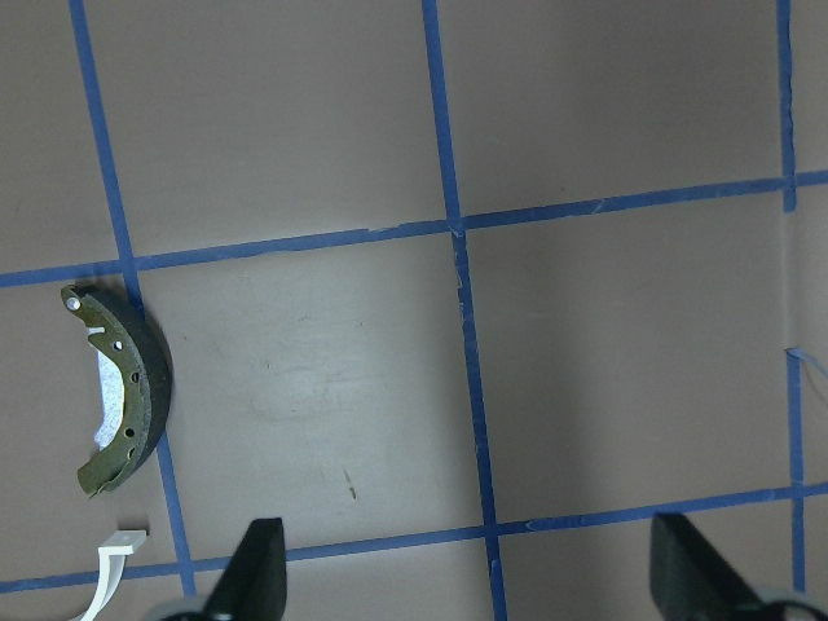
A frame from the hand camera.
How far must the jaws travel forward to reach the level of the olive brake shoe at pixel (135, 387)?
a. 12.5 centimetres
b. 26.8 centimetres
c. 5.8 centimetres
b.
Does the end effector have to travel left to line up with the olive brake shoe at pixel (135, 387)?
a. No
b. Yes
b.
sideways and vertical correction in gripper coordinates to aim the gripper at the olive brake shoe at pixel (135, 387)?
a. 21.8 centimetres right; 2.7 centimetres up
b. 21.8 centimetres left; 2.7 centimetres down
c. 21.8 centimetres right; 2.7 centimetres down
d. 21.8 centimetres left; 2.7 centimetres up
b.
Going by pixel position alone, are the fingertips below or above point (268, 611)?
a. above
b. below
a.
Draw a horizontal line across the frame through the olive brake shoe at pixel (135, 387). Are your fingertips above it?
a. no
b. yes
a.
